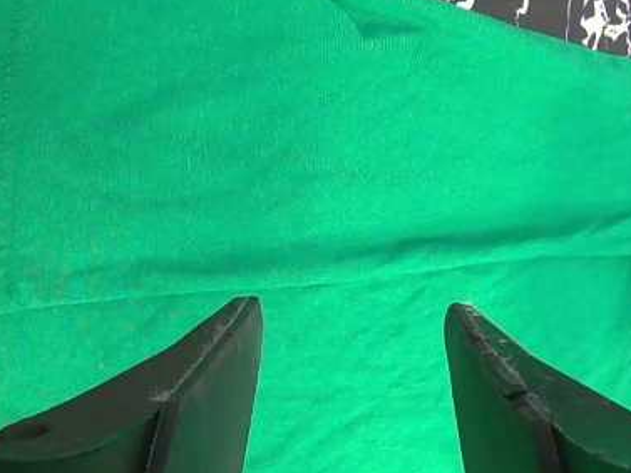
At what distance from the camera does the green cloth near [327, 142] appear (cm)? 26.1 cm
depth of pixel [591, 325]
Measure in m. 0.407 m
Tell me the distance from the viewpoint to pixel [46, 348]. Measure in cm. 22.6 cm
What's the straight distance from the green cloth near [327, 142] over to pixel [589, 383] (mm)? 277 mm
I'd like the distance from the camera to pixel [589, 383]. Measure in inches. 16.7 in
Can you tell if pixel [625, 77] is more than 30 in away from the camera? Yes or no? No
